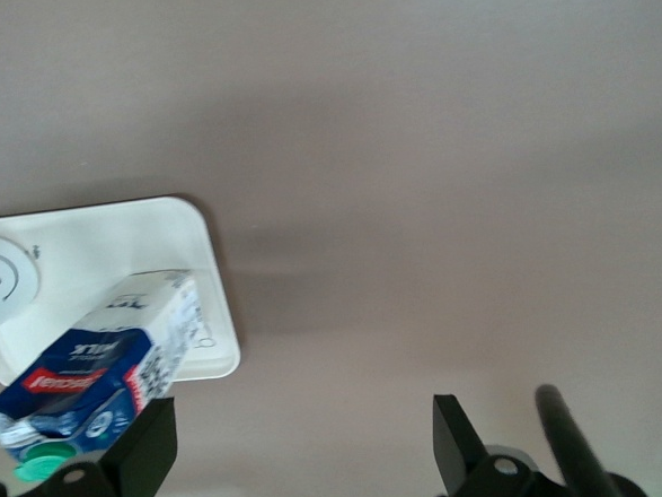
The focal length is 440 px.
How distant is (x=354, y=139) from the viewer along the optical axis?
0.40 m

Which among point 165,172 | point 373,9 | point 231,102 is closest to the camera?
point 373,9

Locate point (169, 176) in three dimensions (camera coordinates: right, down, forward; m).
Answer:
(-0.155, -0.069, 0.420)

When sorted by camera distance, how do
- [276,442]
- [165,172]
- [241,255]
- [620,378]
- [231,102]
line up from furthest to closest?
[276,442], [620,378], [241,255], [165,172], [231,102]

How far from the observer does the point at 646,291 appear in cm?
44.6

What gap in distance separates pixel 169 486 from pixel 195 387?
19.0 cm

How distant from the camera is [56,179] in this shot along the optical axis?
0.43m

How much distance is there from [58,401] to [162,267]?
0.19m

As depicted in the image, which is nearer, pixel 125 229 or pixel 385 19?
pixel 385 19

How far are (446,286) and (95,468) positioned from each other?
39.2 centimetres

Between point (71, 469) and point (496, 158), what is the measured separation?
0.39 metres

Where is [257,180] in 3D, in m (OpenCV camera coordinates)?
(-0.070, -0.065, 0.417)

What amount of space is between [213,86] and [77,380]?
0.26 metres

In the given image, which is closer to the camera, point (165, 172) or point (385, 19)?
point (385, 19)

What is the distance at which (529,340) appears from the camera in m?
0.48

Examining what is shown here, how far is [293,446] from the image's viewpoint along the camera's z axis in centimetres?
56.6

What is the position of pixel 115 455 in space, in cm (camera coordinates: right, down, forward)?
(-5.7, 5.5, 11.5)

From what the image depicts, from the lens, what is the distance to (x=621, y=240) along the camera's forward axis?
42.3 centimetres

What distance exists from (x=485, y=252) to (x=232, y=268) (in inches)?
10.21

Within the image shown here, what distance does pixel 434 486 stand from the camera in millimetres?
586

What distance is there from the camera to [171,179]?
42.1 cm

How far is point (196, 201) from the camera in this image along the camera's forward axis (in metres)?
0.43
